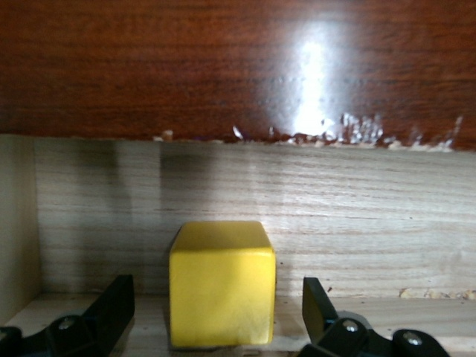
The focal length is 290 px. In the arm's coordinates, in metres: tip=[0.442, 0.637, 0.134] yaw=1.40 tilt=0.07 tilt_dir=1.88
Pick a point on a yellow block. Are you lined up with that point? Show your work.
Yellow block: pixel (222, 260)
Going straight down, the gripper lands at: (220, 284)
Gap right in the picture ~ 0.001 m
Gap up in the picture ~ 0.025 m
Picture right, in the arm's axes = (cos(yaw), sin(yaw)) = (cos(1.40), sin(1.40)) = (0.170, 0.985)
Picture up, in the arm's axes = (-sin(yaw), cos(yaw)) = (-0.985, 0.170)
Move = gap right * picture right + gap up * picture up = 0.001 * (0.170, 0.985) + 0.025 * (-0.985, 0.170) = (-0.024, 0.005) m
Goal = tip + move = (0.442, 0.637) + (-0.024, 0.005) = (0.418, 0.642) m
Distance to move = sqrt((-0.024)**2 + 0.005**2) = 0.025 m
Lined up (within 0.02 m)? 0.025 >= 0.02, so no
